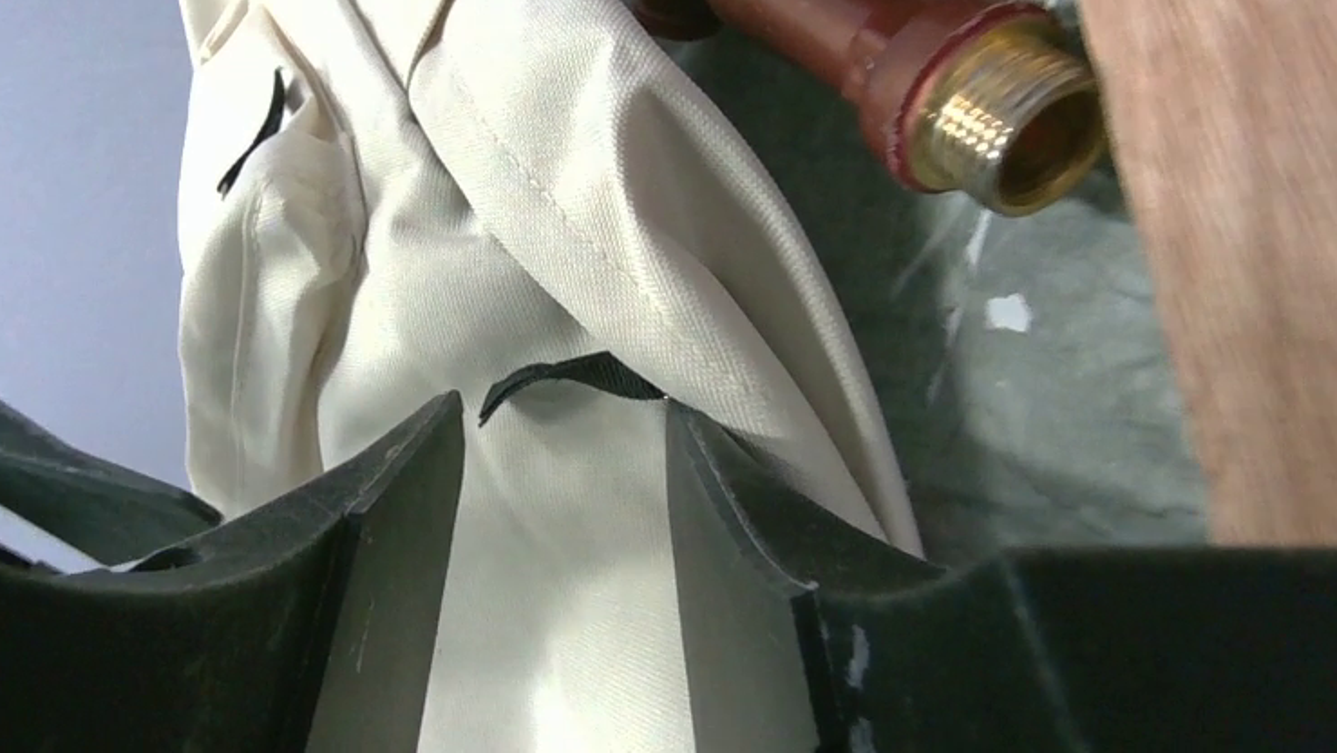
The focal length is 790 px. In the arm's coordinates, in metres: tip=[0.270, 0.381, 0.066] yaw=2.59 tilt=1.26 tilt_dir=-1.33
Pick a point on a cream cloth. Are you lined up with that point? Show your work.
Cream cloth: pixel (534, 247)
Spot straight below the gripper: (618, 407)
Offset right in the image ≈ -0.003 m
Offset up in the image ≈ 0.031 m
Image right, in the arm's axes = (cos(yaw), sin(yaw)) = (cos(2.59), sin(2.59)) = (-0.852, 0.524)
Image up, in the arm's axes = (-sin(yaw), cos(yaw)) = (-0.524, -0.852)
Move = offset right × image right + offset up × image up = -0.003 × (-0.852, 0.524) + 0.031 × (-0.524, -0.852) = (-0.014, -0.028) m
New position = tip + move = (0.270, 0.381) + (-0.014, -0.028) = (0.256, 0.353) m
Length of the move = √((-0.014)² + (-0.028)²) = 0.031 m
Lined up (within 0.02 m)? 0.031 ≥ 0.02, so no
